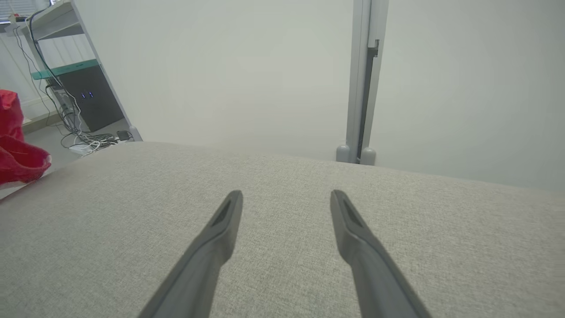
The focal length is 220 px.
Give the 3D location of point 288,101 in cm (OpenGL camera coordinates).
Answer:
(2.4, 22.0, -65.2)

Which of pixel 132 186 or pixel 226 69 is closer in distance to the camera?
pixel 132 186

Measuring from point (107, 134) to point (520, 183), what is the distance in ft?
7.715

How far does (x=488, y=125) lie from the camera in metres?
0.473

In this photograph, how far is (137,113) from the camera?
982mm

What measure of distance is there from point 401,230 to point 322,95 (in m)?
0.479

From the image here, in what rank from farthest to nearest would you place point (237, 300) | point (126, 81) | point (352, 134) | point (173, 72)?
point (126, 81) → point (173, 72) → point (352, 134) → point (237, 300)

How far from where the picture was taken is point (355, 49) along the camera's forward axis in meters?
0.509

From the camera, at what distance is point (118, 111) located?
6.694 feet

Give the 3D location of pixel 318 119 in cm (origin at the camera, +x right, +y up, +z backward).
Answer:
(11.5, 16.4, -64.5)

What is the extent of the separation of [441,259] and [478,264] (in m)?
0.028

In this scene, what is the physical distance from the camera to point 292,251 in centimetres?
19.8

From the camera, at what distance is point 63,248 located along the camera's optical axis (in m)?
0.231

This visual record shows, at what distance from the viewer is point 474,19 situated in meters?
0.390

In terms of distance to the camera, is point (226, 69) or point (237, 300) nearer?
point (237, 300)

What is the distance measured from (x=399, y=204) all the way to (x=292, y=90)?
48.4 cm

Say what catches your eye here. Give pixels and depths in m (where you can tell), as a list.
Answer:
- upright post (359,88): 0.557 m
- garment (18,150)

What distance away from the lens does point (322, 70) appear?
564mm
